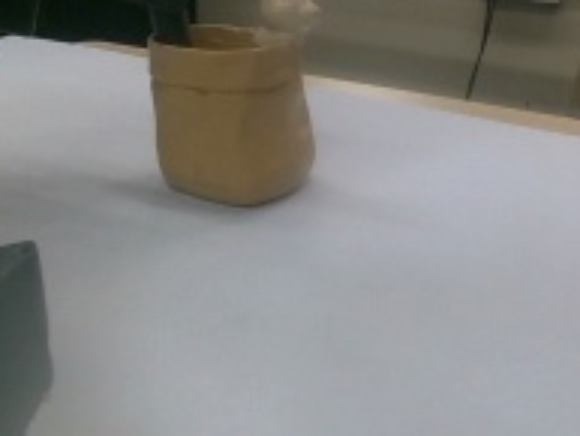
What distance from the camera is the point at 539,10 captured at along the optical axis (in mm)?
1386

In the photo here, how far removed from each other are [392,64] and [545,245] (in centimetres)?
137.7

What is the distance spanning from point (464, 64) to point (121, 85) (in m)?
1.157

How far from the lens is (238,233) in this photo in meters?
0.307

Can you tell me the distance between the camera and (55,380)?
21.8 centimetres

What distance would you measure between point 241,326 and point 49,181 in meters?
0.175

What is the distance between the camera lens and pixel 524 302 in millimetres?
255

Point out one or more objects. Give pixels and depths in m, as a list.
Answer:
- pot [232,118]: 0.310 m

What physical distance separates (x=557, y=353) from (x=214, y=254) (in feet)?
0.478

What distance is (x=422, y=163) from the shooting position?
1.239ft

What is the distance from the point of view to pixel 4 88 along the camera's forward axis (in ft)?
1.716

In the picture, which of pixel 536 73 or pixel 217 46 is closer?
pixel 217 46

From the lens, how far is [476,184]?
0.352 meters

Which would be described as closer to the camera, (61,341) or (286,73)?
(61,341)

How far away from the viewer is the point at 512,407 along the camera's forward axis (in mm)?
204

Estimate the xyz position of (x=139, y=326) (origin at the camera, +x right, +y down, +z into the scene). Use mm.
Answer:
(-56, 40, 244)

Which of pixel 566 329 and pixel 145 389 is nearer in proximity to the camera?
pixel 145 389

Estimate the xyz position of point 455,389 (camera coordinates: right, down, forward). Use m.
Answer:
(0.054, 0.056, 0.212)
